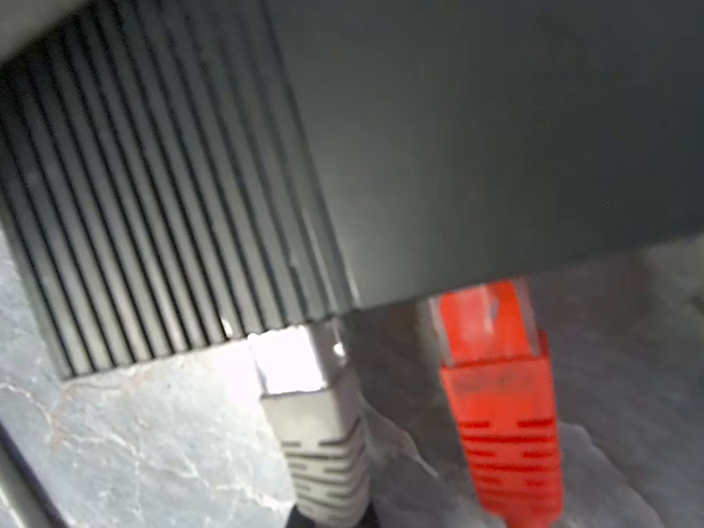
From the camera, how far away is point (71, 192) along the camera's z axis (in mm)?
61

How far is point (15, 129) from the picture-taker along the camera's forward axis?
6.0cm

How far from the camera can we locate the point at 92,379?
0.11m

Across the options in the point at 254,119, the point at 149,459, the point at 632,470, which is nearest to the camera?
the point at 254,119

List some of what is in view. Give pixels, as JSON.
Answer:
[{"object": "red plug", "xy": [500, 404]}, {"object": "switch", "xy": [492, 90]}]

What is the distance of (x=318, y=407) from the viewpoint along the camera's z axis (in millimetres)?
73

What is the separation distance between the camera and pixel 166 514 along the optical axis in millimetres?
116

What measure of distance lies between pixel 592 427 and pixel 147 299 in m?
0.07

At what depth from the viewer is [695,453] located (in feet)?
0.25

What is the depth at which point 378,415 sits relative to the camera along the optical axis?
9.1 centimetres

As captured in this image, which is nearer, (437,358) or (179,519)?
(437,358)

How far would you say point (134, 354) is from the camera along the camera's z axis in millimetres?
66

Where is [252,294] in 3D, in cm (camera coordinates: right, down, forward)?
(-1.2, 0.3, 5.9)

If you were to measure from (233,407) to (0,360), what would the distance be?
6.8 centimetres

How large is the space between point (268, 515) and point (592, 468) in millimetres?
64

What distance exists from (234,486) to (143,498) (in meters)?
0.03

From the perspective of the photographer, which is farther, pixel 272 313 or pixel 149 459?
pixel 149 459

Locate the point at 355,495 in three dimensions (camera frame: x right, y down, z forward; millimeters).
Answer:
(0, 34, 78)
